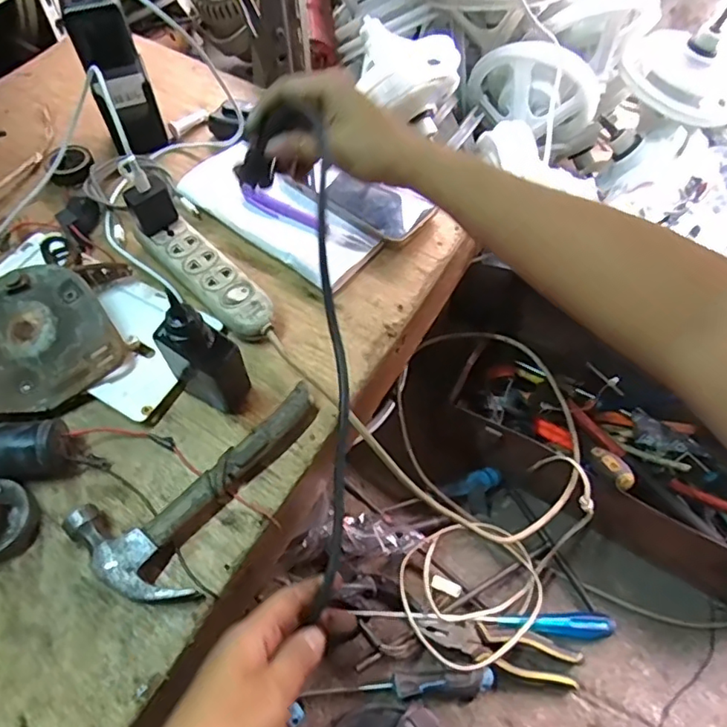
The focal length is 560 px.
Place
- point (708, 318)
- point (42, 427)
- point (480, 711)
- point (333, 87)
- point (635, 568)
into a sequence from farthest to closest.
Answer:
point (635, 568) > point (480, 711) > point (42, 427) > point (333, 87) > point (708, 318)

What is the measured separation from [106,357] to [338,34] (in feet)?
1.799

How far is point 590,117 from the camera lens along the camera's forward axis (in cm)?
74.4

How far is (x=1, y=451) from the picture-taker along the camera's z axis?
1.380 ft

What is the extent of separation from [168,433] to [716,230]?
2.155ft

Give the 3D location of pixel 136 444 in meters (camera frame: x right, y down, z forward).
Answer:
(-0.188, 0.067, 0.465)

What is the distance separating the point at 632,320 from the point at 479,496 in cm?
45.6

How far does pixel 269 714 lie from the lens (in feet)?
0.897

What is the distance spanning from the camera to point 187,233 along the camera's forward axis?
540 millimetres

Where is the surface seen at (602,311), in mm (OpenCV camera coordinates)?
(157, -34, 369)

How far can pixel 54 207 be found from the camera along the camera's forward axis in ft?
1.947

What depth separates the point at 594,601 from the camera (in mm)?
715

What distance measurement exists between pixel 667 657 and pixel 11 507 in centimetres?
73.7

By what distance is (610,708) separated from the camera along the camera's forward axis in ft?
2.173

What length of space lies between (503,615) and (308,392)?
0.419 metres

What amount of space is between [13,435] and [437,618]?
1.613ft

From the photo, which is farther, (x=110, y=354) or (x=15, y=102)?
(x=15, y=102)

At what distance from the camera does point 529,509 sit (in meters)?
0.762

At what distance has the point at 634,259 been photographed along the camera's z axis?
360 mm

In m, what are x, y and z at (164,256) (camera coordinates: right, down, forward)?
(-0.188, -0.101, 0.531)

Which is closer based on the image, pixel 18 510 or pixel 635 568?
pixel 18 510

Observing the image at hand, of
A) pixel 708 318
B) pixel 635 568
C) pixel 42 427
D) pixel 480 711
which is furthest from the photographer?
pixel 635 568
